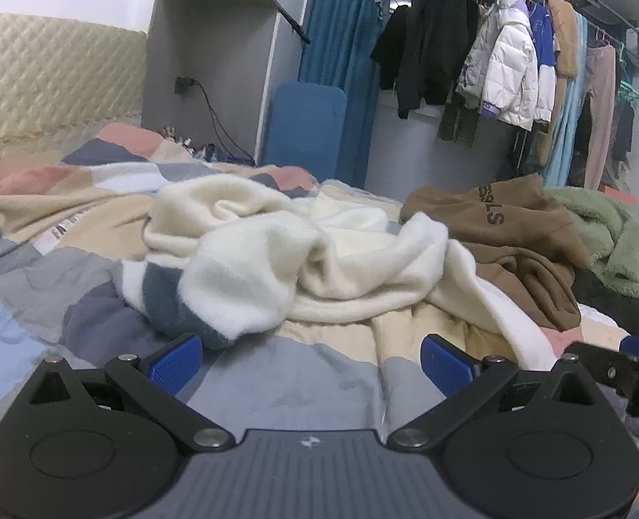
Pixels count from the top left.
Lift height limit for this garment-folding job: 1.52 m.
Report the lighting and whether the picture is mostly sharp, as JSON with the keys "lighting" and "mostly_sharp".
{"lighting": "even indoor light", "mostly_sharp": true}
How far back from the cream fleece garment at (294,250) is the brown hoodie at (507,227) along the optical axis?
10.0 inches behind.
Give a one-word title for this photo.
Laundry
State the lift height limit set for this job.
1.52 m
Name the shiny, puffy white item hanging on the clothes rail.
It is a white puffer jacket.
